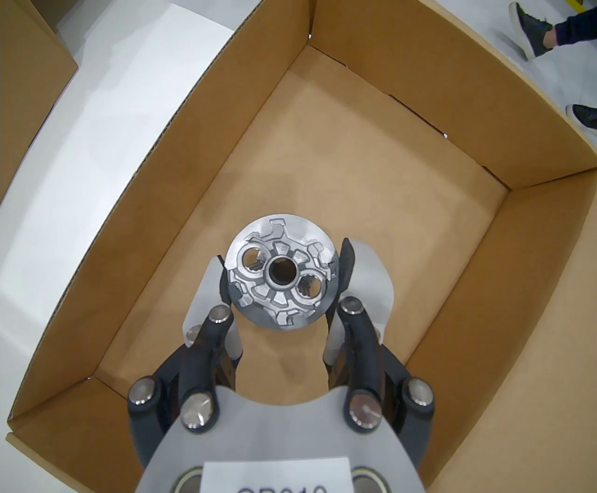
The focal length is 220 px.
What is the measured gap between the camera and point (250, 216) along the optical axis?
0.167 m

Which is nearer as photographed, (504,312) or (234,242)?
(234,242)

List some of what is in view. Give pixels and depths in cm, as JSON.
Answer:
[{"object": "round grey metal hub", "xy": [280, 272], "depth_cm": 10.7}]

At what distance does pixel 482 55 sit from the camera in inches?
4.36

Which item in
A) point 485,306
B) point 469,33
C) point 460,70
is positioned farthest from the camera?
point 485,306

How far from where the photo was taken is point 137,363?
16.3cm

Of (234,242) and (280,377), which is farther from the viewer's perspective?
(280,377)

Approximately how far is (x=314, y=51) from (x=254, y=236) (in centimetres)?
16.8

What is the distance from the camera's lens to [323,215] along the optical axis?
0.562ft

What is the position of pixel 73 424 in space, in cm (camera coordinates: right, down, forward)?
(-13.2, 10.7, 12.3)

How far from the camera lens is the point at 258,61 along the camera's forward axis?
128 millimetres

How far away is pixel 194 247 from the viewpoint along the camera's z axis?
0.164 metres

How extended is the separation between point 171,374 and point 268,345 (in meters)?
0.106

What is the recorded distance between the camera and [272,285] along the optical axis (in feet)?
0.343

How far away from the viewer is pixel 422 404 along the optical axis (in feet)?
0.209

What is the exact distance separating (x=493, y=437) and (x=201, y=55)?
1.062ft

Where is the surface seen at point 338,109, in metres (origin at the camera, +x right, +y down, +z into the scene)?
(0.038, -0.109, 0.173)
